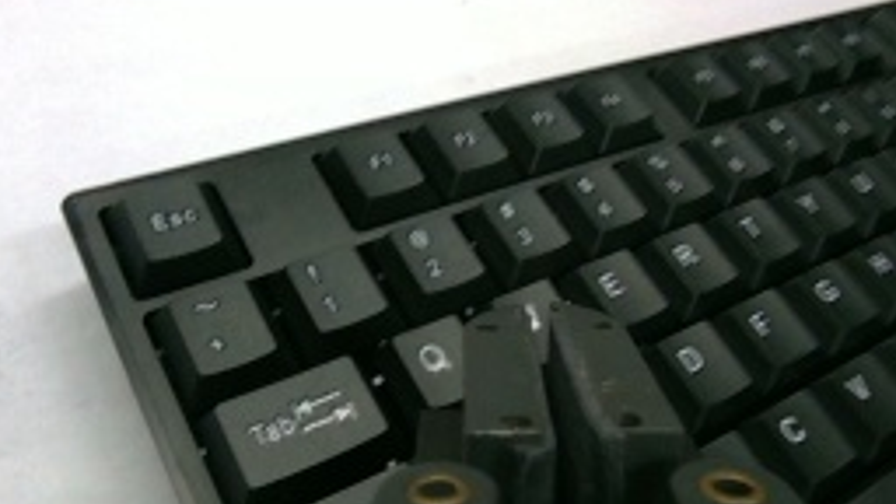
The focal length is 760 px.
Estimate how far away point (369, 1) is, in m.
0.204
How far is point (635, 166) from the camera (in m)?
0.157
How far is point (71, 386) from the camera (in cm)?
12.7
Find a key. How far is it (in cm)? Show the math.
Pixel: (292, 435)
Edge pixels: (214, 477), (372, 402)
Apparent span = sqrt((372 - 214)^2 + (477 - 402)^2) = 175 px
True span: about 2.5 cm
Depth = focal length * true span / apparent span = 760 * 2.5 / 175 = 10.9 cm
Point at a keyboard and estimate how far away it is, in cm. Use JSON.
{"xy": [876, 201], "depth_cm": 16.9}
